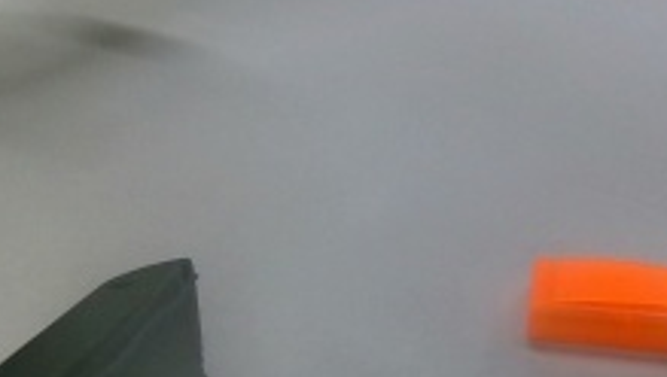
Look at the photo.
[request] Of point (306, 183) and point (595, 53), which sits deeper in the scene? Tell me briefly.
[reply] For point (306, 183) versus point (595, 53), the deeper object is point (595, 53).
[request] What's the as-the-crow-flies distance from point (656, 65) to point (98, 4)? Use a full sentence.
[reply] Point (98, 4) lies at a distance from point (656, 65) of about 0.323 metres.
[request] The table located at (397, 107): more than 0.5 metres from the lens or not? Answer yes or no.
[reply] no
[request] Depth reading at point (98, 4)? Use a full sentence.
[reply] As far as I can tell, point (98, 4) is 0.431 metres from the camera.
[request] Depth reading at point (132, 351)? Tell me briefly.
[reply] Point (132, 351) is at a depth of 0.074 metres.
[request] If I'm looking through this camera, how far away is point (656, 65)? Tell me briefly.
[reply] Point (656, 65) is at a depth of 0.280 metres.
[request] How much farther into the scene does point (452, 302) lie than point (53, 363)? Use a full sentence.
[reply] The camera's distance to point (452, 302) is greater than its distance to point (53, 363) by 0.119 metres.
